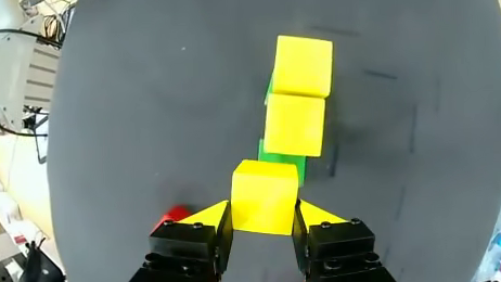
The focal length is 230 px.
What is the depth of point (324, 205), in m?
0.201
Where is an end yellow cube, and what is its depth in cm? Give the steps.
Pixel: (265, 187)
Edge pixels: (231, 194), (296, 200)
Apparent size = sqrt((296 - 231)^2 + (200 - 194)^2) = 65 px
Actual size: about 3.0 cm
Depth = focal length * actual size / apparent size = 230 * 3.0 / 65 = 10.6 cm
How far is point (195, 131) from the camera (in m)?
0.207
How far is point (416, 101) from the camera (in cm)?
20.0
